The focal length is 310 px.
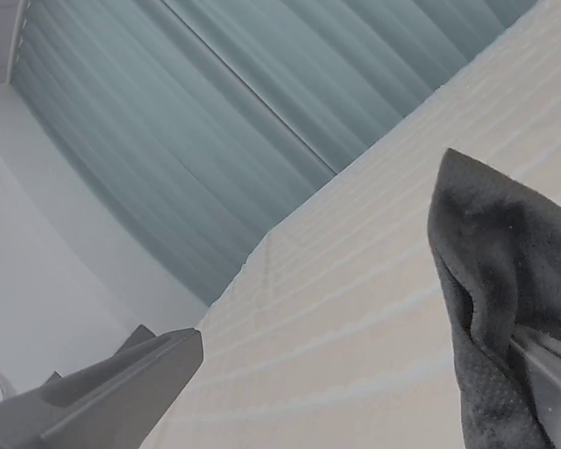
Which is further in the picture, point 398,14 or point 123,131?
point 123,131

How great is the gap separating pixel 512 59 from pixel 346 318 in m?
0.584

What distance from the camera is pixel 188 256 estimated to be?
2251mm

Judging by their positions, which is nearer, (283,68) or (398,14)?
(398,14)

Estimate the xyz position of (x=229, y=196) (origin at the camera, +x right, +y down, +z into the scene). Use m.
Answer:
(-0.295, -0.159, 1.810)

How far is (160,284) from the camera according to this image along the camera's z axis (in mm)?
2373

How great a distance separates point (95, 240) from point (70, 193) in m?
0.395

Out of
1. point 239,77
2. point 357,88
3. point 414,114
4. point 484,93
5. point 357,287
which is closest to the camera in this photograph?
point 357,287

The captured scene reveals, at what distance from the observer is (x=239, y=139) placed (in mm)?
1582

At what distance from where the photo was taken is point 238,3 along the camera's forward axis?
119.9 centimetres

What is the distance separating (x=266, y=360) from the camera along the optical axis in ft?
1.385

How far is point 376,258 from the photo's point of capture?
0.383m

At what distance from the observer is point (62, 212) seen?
6.881ft

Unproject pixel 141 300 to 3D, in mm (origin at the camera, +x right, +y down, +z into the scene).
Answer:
(-1032, 569, 2262)

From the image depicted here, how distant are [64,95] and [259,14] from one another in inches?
62.54

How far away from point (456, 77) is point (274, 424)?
0.922 metres

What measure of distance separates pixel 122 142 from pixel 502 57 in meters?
2.062

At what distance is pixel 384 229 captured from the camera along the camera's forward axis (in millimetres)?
428

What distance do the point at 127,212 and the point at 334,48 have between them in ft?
6.068

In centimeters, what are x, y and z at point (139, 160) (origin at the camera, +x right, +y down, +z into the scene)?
(-91.2, -38.6, 192.1)

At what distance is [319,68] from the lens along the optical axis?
4.042 ft

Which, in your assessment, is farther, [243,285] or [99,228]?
[99,228]

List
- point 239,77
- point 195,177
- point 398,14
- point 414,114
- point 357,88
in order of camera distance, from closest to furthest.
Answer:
point 414,114, point 398,14, point 357,88, point 239,77, point 195,177
